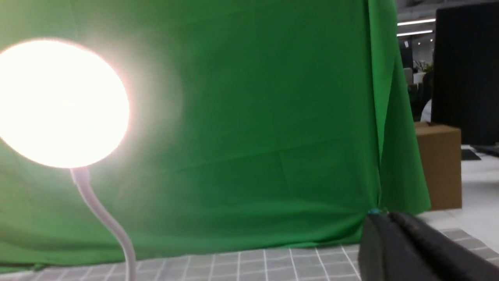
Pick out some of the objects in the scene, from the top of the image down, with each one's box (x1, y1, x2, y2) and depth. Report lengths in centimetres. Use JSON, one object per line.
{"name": "green cloth backdrop", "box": [0, 0, 430, 272], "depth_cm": 64.1}
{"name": "black monitor", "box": [432, 2, 499, 145], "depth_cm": 92.6}
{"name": "brown cardboard box", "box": [415, 122, 462, 210], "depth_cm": 74.5}

